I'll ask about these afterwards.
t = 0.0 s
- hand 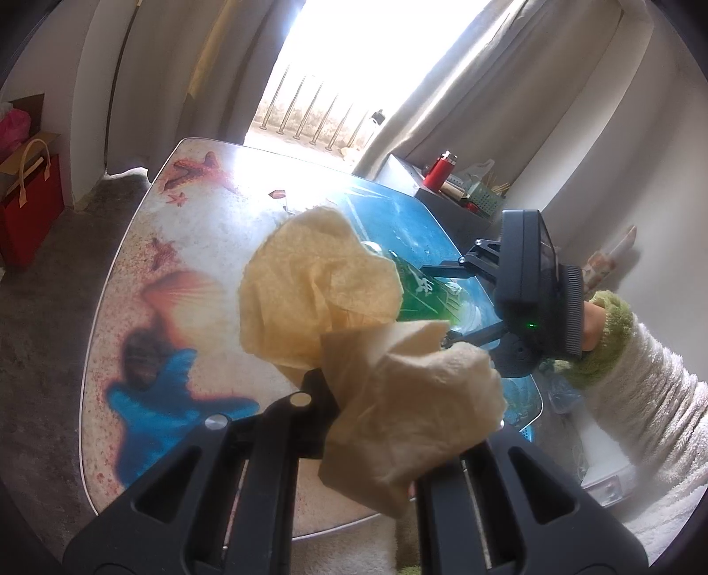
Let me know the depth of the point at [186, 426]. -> 5.6 inches
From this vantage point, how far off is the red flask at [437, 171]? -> 40.9 inches
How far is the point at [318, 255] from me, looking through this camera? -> 3.9 inches
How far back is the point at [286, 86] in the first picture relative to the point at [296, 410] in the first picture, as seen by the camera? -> 61.0 inches
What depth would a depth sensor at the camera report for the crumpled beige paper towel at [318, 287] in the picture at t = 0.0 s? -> 3.7 inches
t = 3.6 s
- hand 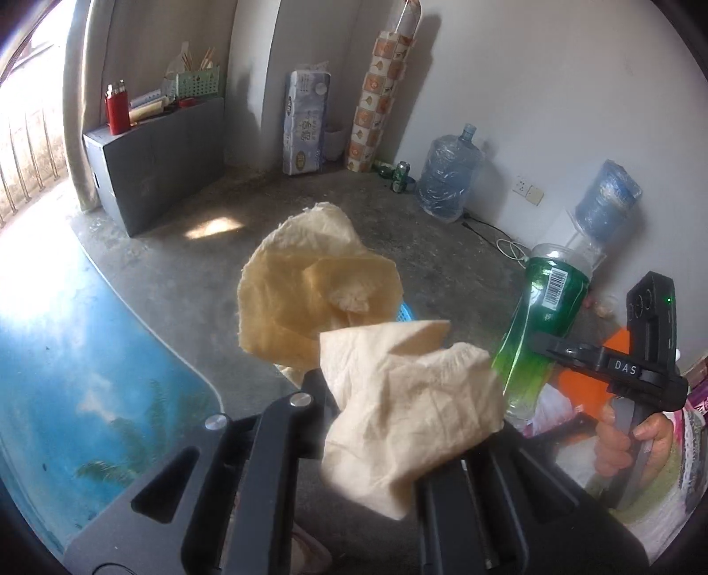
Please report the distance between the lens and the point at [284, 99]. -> 38.9 inches
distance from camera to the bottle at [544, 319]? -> 8.1 inches
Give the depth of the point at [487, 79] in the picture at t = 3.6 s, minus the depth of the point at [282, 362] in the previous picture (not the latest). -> 32.6 inches
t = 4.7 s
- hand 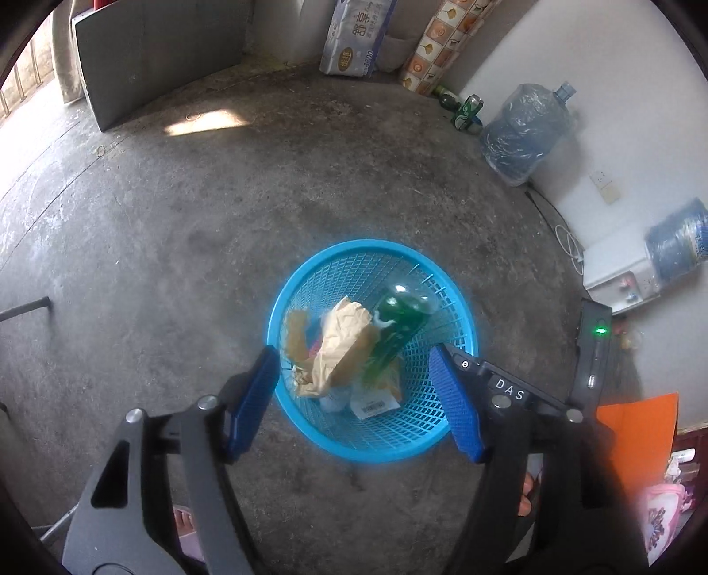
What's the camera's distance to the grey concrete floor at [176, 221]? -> 17.4 inches
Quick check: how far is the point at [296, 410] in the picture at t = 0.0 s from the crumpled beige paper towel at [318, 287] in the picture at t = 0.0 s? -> 1.7 inches
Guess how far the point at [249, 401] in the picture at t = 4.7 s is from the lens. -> 3.3 inches
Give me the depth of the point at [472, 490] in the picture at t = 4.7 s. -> 17.2 inches
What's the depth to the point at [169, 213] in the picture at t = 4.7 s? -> 17.3 inches
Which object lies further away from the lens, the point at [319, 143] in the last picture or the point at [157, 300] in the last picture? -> The point at [319, 143] in the last picture
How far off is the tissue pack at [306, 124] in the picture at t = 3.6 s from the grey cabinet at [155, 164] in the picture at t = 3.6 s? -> 26.2 inches
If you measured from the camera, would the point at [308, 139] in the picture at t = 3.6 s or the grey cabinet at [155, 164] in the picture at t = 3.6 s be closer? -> The grey cabinet at [155, 164] in the picture at t = 3.6 s
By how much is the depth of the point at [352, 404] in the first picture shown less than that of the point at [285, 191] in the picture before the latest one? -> 41.8 inches
